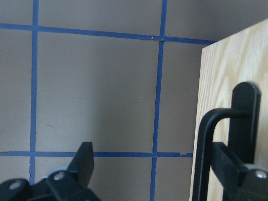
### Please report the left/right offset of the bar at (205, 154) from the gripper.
3.9 cm right

